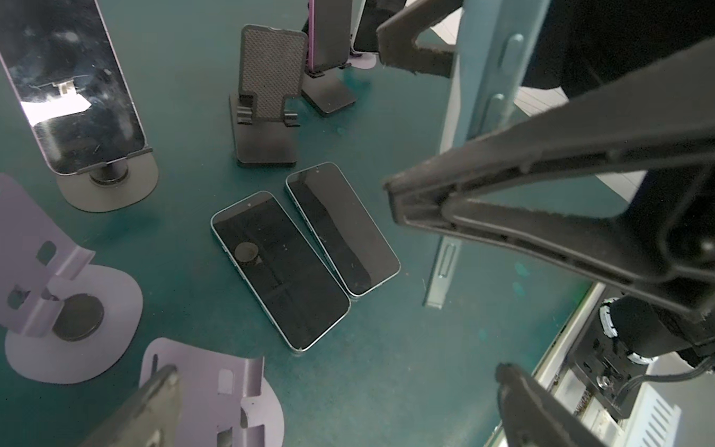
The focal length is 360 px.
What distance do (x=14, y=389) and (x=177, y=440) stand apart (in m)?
0.155

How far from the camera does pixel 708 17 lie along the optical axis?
3.25 inches

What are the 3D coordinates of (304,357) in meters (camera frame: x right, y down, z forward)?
(-0.046, 0.106, 0.318)

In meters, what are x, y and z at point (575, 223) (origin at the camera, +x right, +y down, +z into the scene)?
(0.058, -0.001, 0.098)

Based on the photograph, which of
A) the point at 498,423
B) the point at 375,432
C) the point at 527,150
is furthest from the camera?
the point at 498,423

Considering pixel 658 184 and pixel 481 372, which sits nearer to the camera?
pixel 658 184

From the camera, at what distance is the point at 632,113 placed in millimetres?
66

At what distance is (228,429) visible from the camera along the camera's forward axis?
21.6cm

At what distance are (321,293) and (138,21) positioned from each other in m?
0.428

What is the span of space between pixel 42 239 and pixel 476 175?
25.9 cm

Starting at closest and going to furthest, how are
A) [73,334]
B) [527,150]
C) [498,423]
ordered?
1. [527,150]
2. [73,334]
3. [498,423]

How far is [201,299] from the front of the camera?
12.17 inches

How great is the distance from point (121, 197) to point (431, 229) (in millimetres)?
333

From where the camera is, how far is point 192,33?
47.2 centimetres

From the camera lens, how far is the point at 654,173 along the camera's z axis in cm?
8.5

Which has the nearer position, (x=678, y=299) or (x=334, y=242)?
(x=678, y=299)

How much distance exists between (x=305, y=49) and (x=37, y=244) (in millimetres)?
276

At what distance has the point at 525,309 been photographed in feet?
1.411

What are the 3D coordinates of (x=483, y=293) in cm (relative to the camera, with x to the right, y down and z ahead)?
(14.1, 7.1, 42.2)

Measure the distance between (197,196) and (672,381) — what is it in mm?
526

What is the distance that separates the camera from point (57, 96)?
24.6 cm

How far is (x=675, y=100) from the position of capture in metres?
0.063

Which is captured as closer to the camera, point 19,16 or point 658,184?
point 658,184
